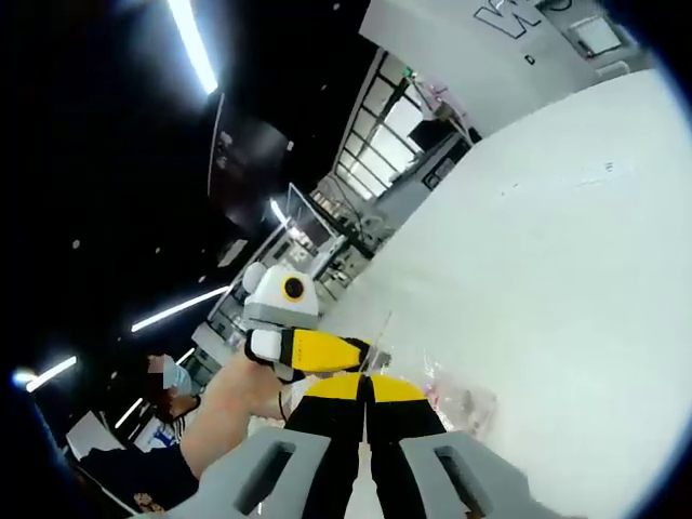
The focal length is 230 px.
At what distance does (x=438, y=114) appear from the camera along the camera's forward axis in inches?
79.32

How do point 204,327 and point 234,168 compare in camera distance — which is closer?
point 234,168

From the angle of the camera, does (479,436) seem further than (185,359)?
No

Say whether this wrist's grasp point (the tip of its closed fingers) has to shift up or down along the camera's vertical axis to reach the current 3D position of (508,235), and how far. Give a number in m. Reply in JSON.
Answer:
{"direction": "up", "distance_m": 0.106}

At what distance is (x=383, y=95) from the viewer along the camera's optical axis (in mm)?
3064

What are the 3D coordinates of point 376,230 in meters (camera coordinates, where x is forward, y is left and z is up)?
(3.430, -0.264, 0.579)

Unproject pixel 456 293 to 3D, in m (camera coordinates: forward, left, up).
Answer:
(0.301, -0.138, -0.035)

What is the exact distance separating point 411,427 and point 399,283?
434 millimetres

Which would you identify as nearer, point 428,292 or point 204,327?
point 428,292

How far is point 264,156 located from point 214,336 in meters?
5.470

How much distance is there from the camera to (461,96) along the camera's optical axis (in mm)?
1779

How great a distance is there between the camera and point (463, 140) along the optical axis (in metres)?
2.243

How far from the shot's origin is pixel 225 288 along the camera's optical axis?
4960mm

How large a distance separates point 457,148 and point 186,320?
6003 mm

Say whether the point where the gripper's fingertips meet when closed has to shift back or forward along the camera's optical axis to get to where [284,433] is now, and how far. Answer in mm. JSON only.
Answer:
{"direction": "back", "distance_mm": 73}

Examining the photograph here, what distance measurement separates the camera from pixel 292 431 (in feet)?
0.183

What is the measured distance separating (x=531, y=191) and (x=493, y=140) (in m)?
0.683

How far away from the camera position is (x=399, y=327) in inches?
14.20

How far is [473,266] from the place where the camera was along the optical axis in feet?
1.032

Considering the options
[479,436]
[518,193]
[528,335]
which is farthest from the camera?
[518,193]

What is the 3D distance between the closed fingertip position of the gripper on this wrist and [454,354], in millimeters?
139

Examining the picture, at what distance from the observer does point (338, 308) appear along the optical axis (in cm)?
72.6

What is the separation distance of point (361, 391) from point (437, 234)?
48.6 centimetres

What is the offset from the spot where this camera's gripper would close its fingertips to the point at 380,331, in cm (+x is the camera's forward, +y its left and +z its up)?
(26.9, -2.6, -5.7)

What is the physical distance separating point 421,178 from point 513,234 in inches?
84.56

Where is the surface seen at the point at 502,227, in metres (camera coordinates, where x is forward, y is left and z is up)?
(0.314, -0.232, 0.067)

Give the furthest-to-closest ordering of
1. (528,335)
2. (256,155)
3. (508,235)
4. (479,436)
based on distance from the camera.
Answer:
(256,155)
(508,235)
(528,335)
(479,436)
